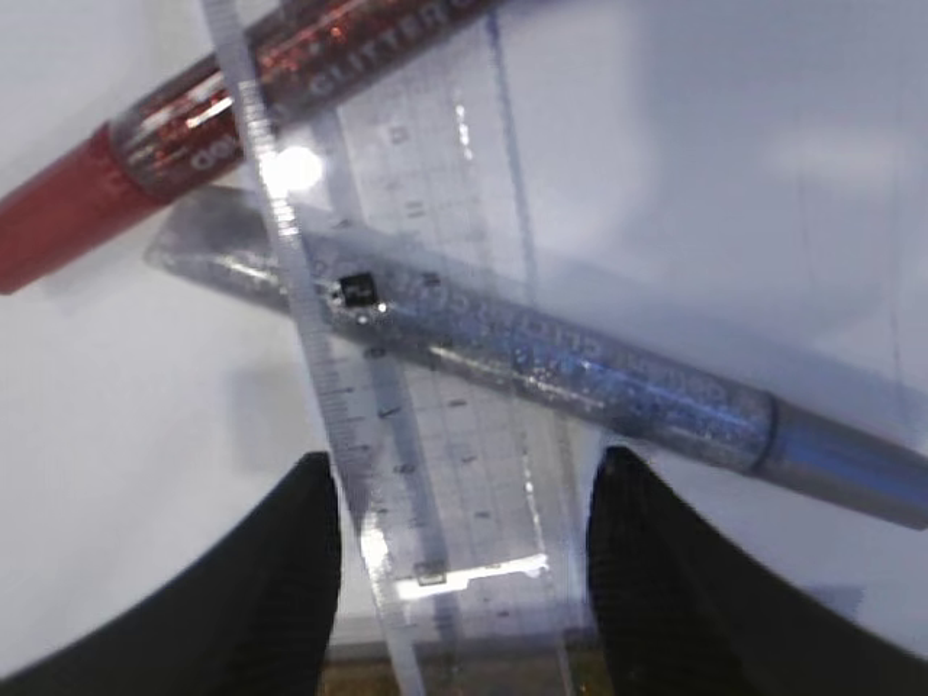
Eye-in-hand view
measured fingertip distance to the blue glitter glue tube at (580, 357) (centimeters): 3.0
